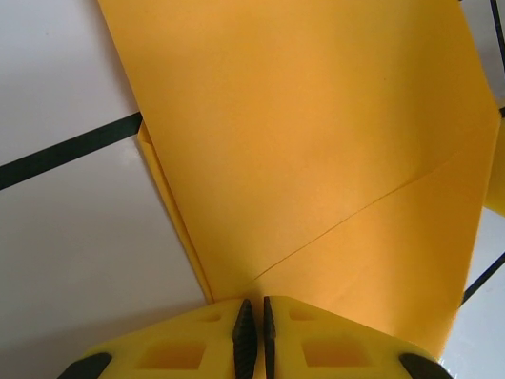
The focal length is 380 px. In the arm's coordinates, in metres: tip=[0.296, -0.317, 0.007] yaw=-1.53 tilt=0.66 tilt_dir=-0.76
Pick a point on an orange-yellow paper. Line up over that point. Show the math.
Orange-yellow paper: at (306, 77)
Where the gripper would land: (254, 312)
Error right in the picture ~ 0.014 m
Error up in the picture ~ 0.059 m
Picture right, in the arm's axes = (cos(yaw), sin(yaw)) = (cos(-1.53), sin(-1.53)) = (0.041, -0.999)
Picture up, in the arm's axes = (-sin(yaw), cos(yaw)) = (0.999, 0.041)
Move = error right * picture right + error up * picture up = 0.014 * (0.041, -0.999) + 0.059 * (0.999, 0.041) = (0.060, -0.012) m
New position = tip + move = (0.296, -0.317) + (0.060, -0.012) = (0.356, -0.329) m
Distance to move = sqrt(0.060**2 + (-0.012)**2) = 0.061 m
Lined up already (within 0.02 m)? 0.061 >= 0.02, so no
